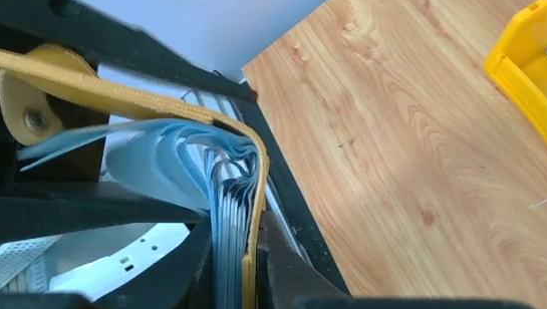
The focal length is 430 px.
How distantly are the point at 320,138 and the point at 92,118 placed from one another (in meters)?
0.405

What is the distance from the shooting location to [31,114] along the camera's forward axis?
6.33 inches

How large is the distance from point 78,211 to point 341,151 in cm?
41.7

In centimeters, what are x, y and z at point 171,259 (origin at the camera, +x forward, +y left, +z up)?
(9.8, 2.4, -2.4)

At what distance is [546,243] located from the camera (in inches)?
15.98

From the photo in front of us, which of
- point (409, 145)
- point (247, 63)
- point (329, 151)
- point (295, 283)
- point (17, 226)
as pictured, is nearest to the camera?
point (295, 283)

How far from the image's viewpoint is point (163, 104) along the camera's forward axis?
0.378ft

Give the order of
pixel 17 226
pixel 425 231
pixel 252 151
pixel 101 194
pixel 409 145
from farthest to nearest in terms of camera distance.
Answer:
pixel 409 145, pixel 425 231, pixel 101 194, pixel 17 226, pixel 252 151

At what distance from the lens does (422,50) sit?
532 millimetres

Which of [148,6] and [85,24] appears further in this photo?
[148,6]

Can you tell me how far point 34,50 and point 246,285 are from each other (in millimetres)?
113

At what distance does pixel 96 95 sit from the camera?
116 mm

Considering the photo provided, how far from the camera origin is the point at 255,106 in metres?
0.647

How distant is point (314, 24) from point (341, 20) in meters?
0.042

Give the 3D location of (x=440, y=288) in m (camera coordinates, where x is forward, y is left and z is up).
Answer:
(0.439, -0.169, -0.136)

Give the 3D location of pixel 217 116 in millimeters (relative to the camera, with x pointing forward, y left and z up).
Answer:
(113, 15, 10)

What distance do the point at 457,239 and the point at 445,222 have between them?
2.1 centimetres

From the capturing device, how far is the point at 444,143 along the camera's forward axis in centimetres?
48.2

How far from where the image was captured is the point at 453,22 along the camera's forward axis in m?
0.523

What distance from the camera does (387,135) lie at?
0.519 meters

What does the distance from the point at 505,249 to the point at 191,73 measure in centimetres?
37.9

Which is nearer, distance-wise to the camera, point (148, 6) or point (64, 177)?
point (64, 177)

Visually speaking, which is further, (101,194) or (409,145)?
(409,145)
